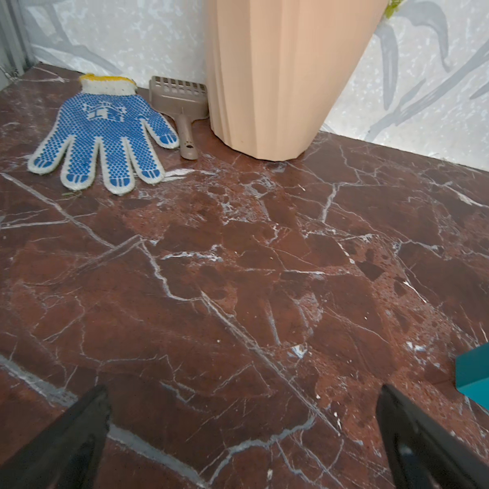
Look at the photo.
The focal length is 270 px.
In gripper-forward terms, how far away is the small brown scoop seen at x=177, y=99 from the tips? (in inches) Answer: 14.4 in.
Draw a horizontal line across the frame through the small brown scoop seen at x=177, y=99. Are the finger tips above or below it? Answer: Below.
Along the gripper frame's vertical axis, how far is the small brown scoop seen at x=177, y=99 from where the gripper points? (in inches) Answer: 3.3 in up.
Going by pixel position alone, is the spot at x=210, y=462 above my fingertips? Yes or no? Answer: No.
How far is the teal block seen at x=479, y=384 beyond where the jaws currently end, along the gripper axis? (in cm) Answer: 8.2 cm.
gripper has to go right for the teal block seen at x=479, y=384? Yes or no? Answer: Yes.
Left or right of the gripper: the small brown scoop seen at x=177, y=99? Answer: Left.
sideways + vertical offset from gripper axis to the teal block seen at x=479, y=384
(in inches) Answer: 7.4 in right and 4.0 in down.
